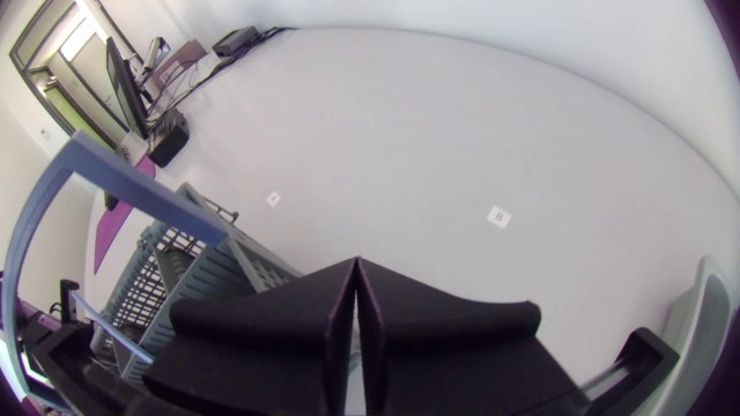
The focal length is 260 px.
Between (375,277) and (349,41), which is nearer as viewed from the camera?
(375,277)

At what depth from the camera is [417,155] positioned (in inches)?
10.14

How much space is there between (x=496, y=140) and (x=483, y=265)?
12.9cm

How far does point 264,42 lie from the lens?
69.7 centimetres

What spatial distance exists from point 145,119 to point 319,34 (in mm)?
646

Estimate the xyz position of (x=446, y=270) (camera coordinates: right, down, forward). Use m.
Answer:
(0.067, 0.059, 0.189)

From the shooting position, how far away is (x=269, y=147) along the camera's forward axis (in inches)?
13.71

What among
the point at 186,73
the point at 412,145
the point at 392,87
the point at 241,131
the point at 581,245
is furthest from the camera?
the point at 186,73

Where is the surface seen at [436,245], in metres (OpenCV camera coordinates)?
(0.062, 0.041, 0.203)

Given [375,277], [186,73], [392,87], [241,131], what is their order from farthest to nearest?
[186,73] → [241,131] → [392,87] → [375,277]

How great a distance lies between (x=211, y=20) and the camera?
1.04 metres

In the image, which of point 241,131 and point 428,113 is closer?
point 428,113

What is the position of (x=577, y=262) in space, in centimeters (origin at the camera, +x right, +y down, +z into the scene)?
(17.3, 5.4, 15.0)

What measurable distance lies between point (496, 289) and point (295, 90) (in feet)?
1.34

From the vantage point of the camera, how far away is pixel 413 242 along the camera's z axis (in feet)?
0.69

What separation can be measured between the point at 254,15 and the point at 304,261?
93.8 centimetres

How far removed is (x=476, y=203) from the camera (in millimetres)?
210

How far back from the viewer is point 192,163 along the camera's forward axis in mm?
417

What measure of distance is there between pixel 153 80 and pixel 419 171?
2204 mm

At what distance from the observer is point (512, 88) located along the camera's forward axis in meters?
0.27

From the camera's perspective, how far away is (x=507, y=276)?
0.17 metres

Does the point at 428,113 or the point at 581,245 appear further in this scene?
the point at 428,113

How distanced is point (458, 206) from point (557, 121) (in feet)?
0.53
